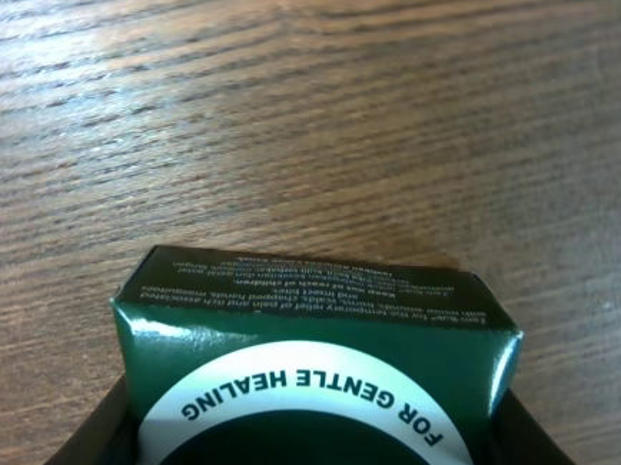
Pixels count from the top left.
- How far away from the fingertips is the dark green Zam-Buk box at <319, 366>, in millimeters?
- 31 mm
